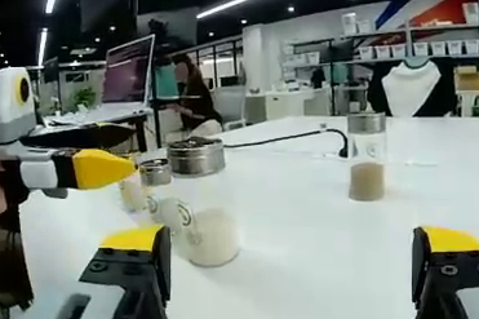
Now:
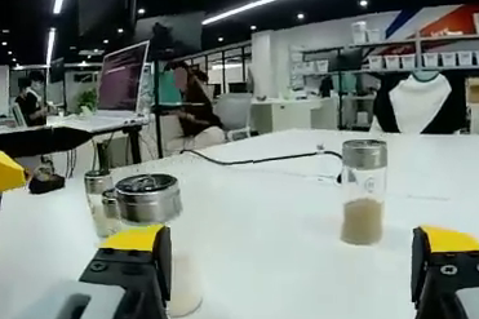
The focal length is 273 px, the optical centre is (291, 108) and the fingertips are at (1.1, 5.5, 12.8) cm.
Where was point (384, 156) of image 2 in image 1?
[383, 124]
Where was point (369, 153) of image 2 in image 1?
[370, 119]
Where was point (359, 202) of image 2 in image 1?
[363, 165]
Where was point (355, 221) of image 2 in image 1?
[361, 181]
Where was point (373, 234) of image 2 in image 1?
[377, 192]
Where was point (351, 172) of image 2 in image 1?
[354, 143]
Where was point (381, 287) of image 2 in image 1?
[386, 241]
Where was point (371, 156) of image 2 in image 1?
[372, 122]
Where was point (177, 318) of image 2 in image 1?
[211, 268]
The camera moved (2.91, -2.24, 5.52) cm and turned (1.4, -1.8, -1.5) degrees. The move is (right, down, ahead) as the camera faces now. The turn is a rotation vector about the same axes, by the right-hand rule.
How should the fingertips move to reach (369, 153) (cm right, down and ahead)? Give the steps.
In image 1: (370, 119)
Lens distortion: small
Corrected for the turn = (370, 119) rotated by (-1.4, 1.8, 1.5) degrees = (379, 128)
Parallax in y = 128 − 153 = -25 px
Pixels from centre = 128 − 108 = 20 px
Depth = (focal length × move down − pixels from centre × move ahead) / parallax = (273 × (-2.24) − 20 × 5.52) / (-25) = (-611.52 − 110.4) / (-25) = -721.92 / (-25) = 28.9 cm
Right of the camera ≈ 8.6 cm
Down from the camera ≈ 4.9 cm
From the fingertips = (right, down, depth) − fingertips = (8.6, 4.9, 28.9) − (1.1, 5.5, 12.8) = (7.5, -0.6, 16.1) cm
Between the fingers? no
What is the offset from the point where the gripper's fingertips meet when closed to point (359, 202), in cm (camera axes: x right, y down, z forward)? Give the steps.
In image 1: (363, 165)
Lens distortion: too large to triangulate
Depth ≈ 29.6 cm
Right of the camera ≈ 7.8 cm
Down from the camera ≈ 10.8 cm
From the fingertips = (right, down, depth) − fingertips = (7.8, 10.8, 29.6) − (1.1, 5.5, 12.8) = (6.7, 5.3, 16.8) cm
Between the fingers? no
